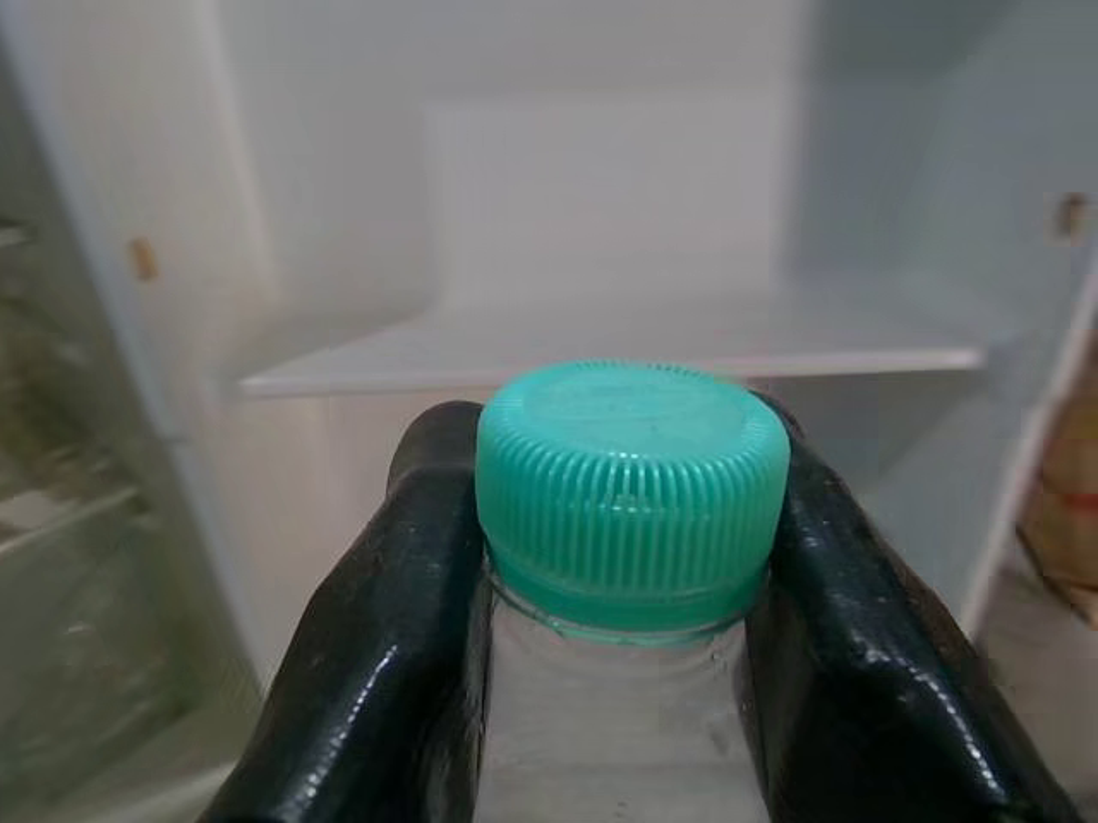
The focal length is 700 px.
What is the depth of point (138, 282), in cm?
25.0
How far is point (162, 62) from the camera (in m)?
0.262
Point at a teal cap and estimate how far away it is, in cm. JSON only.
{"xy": [628, 487], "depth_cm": 5.8}
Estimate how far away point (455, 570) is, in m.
0.061
